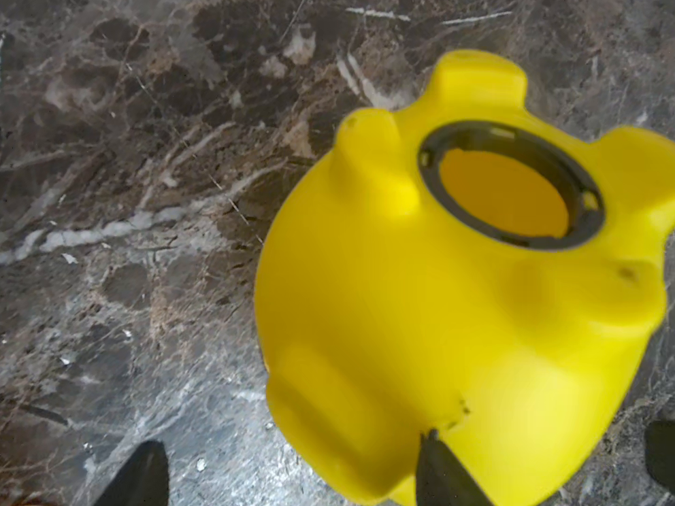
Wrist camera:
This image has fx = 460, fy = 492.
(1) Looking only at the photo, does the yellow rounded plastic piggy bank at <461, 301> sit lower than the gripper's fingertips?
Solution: no
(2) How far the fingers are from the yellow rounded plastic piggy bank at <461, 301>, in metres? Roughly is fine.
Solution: 0.05 metres
